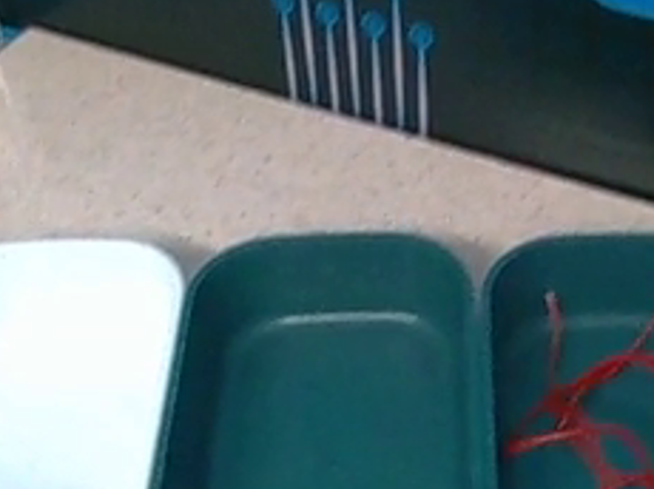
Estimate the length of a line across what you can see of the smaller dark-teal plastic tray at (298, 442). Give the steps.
Physical size ≈ 17.0 cm
Endpoints: (163, 442), (490, 442)
Size in pixels = 490 - 163 = 327 px
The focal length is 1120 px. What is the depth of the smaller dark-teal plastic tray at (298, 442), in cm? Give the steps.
Depth = focal length · physical size / size in pixels = 1120 · 17.0 / 327 = 58.2 cm
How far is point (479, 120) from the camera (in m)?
0.79
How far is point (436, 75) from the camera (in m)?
0.78
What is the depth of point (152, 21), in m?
0.87
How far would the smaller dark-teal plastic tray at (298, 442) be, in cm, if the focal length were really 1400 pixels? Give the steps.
Depth = focal length · physical size / size in pixels = 1400 · 17.0 / 327 = 72.8 cm
